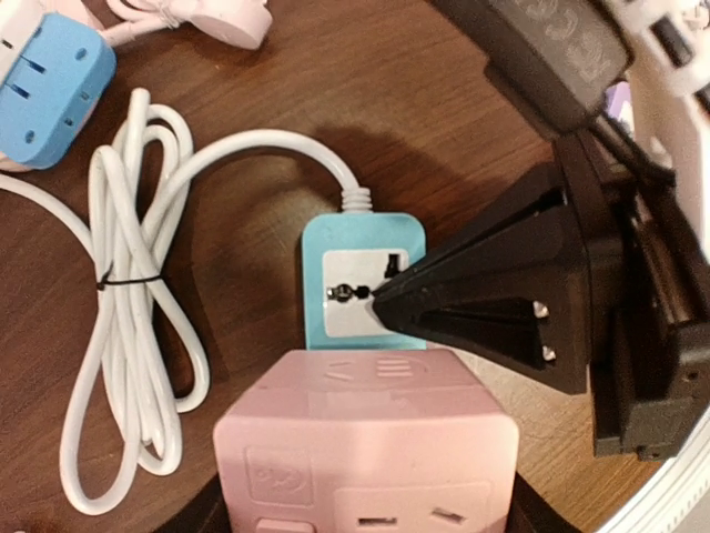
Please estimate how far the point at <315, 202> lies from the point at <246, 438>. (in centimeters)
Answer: 12.5 cm.
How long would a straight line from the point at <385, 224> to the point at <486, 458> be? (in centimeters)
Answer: 10.0 cm.
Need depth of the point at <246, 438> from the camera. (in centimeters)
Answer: 6.2 cm.
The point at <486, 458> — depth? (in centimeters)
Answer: 6.0 cm.
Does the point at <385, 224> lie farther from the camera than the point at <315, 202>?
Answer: No.
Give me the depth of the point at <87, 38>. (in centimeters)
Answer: 10.4 cm.
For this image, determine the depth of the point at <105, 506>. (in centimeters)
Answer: 10.2 cm.
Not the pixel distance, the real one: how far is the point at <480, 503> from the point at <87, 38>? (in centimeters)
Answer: 20.3 cm.
